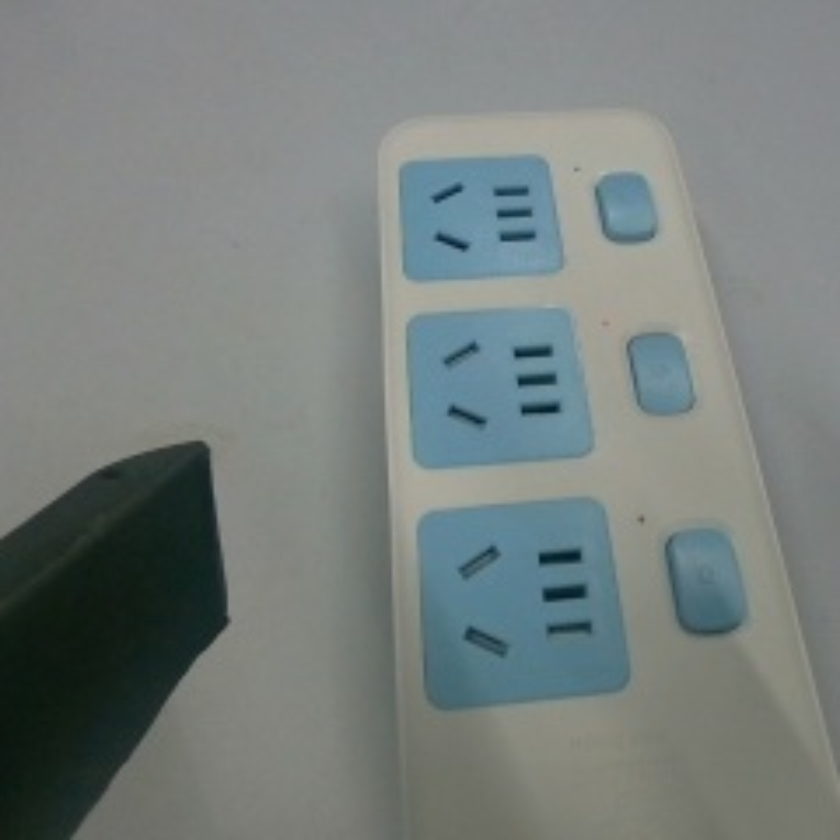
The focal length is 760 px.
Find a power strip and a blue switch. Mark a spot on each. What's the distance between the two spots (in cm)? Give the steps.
Power strip: at (610, 708), depth ≈ 12.3 cm
Blue switch: at (698, 551), depth ≈ 13.3 cm
Offset across the image ≈ 2.9 cm
Depth offset = 13.3 − 12.3 = 1.0 cm
Distance = √(offset across the image² + depth offset²) = √(2.9² + 1.0²) = 3.1 cm
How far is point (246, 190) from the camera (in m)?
0.203
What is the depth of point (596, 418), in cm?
14.5
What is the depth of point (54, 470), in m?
0.167
